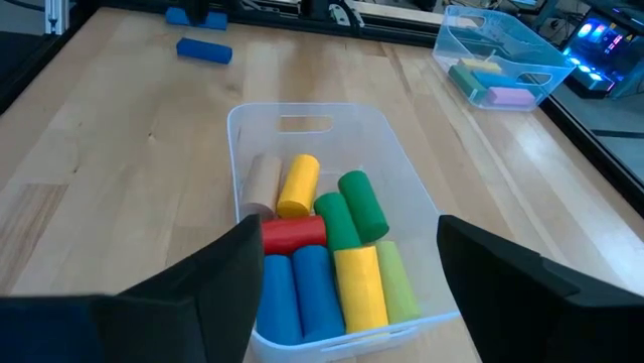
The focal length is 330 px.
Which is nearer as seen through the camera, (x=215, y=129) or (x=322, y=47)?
(x=215, y=129)

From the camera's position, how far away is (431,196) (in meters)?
0.352

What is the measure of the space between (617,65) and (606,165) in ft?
9.649

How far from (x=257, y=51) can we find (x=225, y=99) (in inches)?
5.29

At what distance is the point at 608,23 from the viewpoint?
2.544 metres

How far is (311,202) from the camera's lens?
0.286m

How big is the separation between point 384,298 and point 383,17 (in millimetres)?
572

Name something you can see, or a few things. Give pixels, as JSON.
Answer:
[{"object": "bin", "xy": [322, 131]}]

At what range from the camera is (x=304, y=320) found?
21.7cm

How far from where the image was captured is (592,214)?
0.378 m

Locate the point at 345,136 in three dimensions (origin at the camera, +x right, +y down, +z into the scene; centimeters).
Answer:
(2.4, -4.3, 32.6)

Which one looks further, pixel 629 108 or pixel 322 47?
pixel 629 108

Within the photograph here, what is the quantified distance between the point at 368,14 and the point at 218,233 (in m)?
0.538

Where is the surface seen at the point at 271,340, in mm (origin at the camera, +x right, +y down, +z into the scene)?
(-32, 100, 203)

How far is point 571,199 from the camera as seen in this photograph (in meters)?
0.391

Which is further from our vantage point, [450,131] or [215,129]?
[450,131]

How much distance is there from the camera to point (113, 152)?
31.8 cm

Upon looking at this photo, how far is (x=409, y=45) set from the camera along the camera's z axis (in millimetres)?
615
